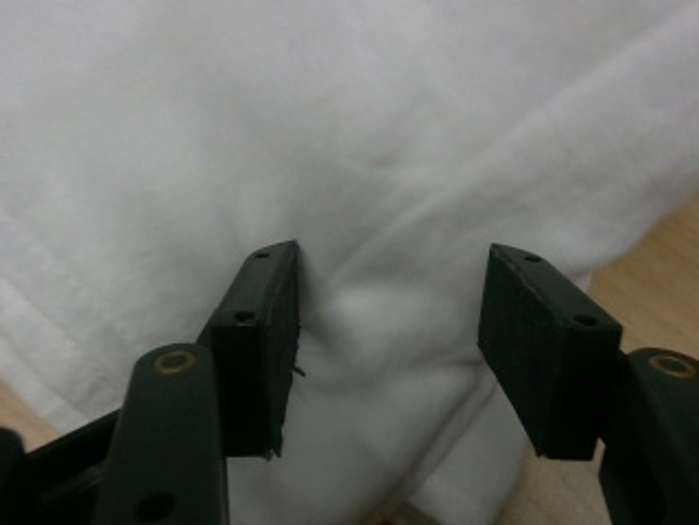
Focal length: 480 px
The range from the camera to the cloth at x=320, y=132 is 159 millimeters.
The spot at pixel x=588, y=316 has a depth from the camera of 75 millimeters.
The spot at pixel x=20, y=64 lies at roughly 168 millimeters from the camera.
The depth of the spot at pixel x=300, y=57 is 167 millimeters.
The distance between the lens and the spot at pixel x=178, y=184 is 155 millimeters.
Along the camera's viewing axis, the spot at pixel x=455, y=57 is 170 millimeters out.
